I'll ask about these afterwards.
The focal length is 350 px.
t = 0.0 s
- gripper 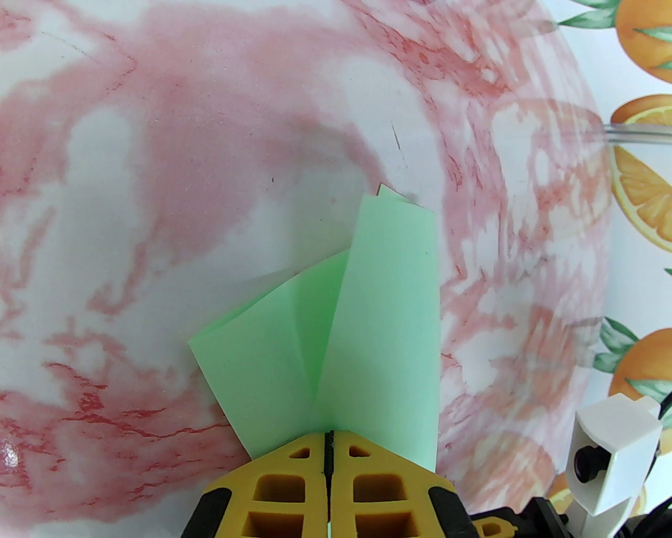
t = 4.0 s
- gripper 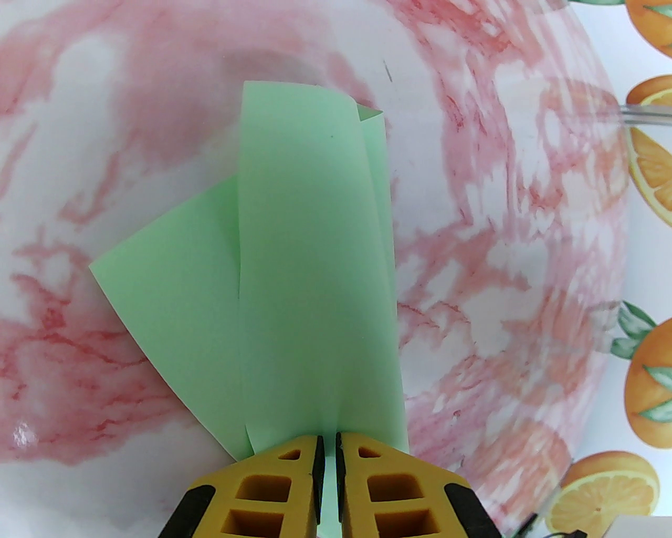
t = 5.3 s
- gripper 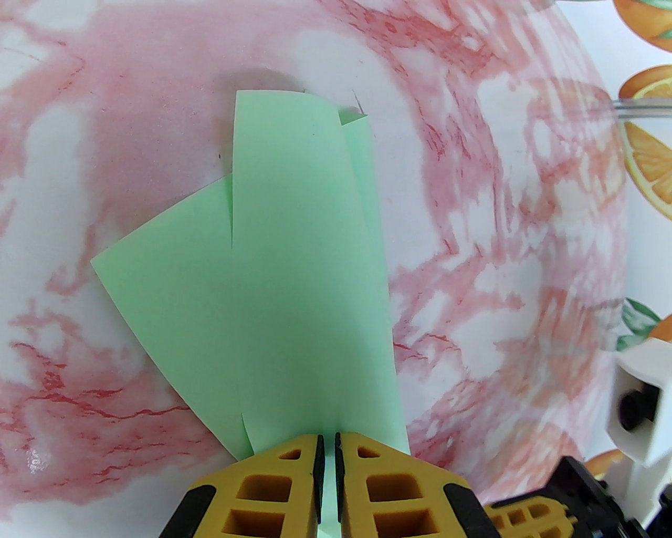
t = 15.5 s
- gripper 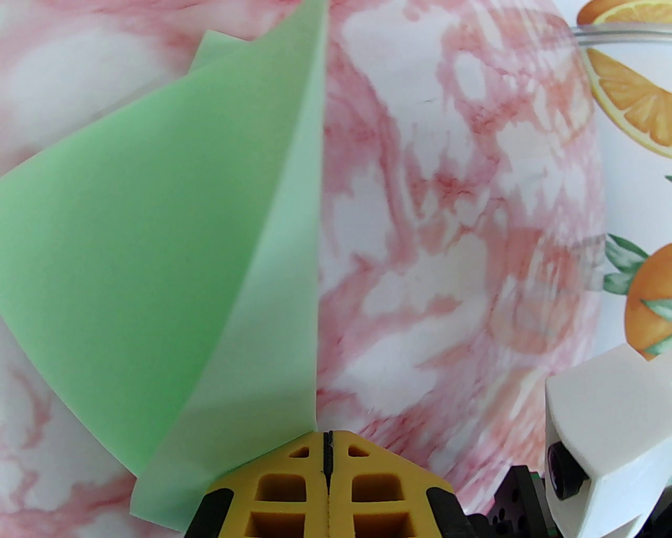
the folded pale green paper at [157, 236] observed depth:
6.1 centimeters
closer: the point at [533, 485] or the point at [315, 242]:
the point at [315, 242]
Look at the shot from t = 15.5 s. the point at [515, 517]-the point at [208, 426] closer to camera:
the point at [208, 426]
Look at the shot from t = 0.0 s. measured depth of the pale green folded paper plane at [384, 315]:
9.6 centimeters
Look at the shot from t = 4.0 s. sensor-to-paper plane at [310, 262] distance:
8.0 centimeters
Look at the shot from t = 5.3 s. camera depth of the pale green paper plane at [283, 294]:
8.0 centimeters
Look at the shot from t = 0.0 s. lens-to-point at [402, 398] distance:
10.1 centimeters
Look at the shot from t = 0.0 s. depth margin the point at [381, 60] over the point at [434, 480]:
2.8 centimeters
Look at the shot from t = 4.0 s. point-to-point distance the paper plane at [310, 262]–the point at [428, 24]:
9.4 centimeters
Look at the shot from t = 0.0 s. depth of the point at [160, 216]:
6.2 centimeters
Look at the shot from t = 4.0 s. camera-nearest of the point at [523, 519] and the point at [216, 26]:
the point at [216, 26]
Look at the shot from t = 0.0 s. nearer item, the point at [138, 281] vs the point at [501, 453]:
the point at [138, 281]
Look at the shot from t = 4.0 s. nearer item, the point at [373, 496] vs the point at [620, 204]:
the point at [373, 496]
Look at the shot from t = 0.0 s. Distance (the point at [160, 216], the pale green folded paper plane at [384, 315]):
6.2 centimeters
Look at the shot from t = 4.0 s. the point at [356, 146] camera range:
8.2 centimeters
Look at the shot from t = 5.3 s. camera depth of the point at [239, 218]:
7.4 centimeters
